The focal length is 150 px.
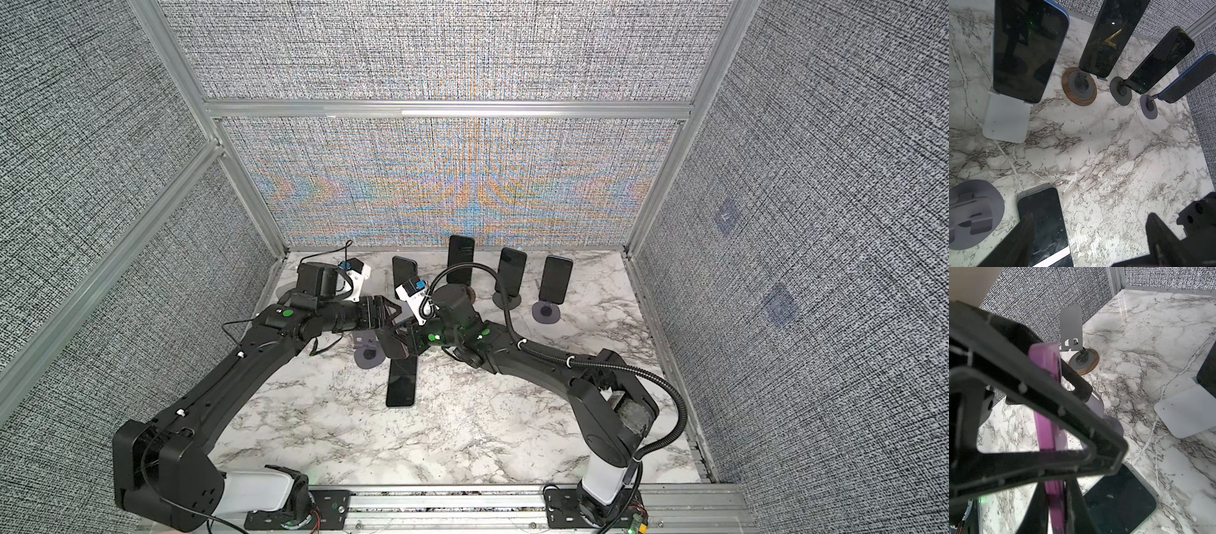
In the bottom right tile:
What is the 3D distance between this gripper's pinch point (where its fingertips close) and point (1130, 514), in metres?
0.190

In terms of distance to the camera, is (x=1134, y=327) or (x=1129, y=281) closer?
(x=1134, y=327)

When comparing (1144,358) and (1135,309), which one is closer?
(1144,358)

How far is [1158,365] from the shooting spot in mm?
351

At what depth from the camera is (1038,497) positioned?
7.0 cm

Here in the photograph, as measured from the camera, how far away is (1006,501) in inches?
12.02

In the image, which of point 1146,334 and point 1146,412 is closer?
point 1146,412

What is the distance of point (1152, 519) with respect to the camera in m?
0.231

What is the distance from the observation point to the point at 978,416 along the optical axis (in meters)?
0.054

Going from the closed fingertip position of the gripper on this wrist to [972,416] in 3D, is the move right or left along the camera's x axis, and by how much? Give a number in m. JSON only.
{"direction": "left", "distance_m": 0.022}

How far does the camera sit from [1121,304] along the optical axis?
514mm

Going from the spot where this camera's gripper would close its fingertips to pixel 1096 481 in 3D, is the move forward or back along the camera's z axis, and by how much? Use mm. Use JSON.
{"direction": "forward", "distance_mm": 181}

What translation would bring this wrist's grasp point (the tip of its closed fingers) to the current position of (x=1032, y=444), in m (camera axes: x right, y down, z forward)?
(-0.107, 0.054, 0.264)

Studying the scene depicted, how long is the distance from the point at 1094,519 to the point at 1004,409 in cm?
38.5

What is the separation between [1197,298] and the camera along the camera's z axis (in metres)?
0.408

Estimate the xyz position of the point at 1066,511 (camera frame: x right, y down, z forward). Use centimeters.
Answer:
(-0.9, 5.5, 8.0)

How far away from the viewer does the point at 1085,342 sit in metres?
0.484

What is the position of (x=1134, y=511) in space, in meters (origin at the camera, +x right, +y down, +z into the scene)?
(0.070, 0.145, 0.231)

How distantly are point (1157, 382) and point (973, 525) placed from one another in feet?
1.578

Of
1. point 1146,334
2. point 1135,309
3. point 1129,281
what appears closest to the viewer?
point 1146,334

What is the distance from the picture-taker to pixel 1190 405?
0.283m

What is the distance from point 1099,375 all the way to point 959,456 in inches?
14.33

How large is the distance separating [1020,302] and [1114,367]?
1.185 feet

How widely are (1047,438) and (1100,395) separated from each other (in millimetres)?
306

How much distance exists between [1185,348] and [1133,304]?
0.235m

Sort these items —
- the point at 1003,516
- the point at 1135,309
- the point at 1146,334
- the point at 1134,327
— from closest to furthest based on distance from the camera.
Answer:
the point at 1003,516 < the point at 1146,334 < the point at 1134,327 < the point at 1135,309

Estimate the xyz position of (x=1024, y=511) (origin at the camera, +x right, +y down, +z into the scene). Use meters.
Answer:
(-0.116, 0.205, 0.285)
